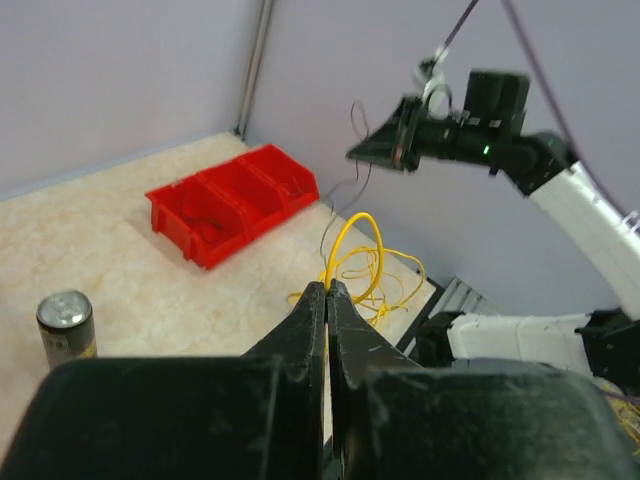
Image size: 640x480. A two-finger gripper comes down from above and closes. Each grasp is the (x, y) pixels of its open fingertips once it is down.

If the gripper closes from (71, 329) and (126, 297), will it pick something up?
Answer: No

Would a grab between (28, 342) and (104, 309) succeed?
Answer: Yes

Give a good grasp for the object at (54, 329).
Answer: [[29, 333], [102, 314]]

